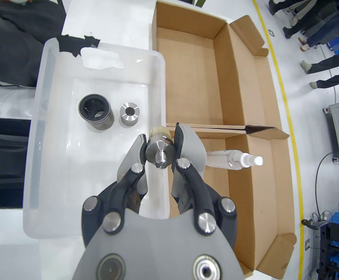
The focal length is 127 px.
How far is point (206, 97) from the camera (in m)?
0.364
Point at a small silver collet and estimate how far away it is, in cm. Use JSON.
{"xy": [129, 114], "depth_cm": 25.8}
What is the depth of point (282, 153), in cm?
40.6
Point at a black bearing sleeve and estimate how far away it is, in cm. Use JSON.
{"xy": [95, 111], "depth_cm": 26.7}
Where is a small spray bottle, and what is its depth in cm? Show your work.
Pixel: (233, 160)
Edges: (234, 149), (234, 170)
Span in the image = 170 - 149 = 21 px
Real span ≈ 3.9 cm
Distance from the camera = focal length · real span / span in the image = 127 · 3.9 / 21 = 23.6 cm
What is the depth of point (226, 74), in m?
0.357
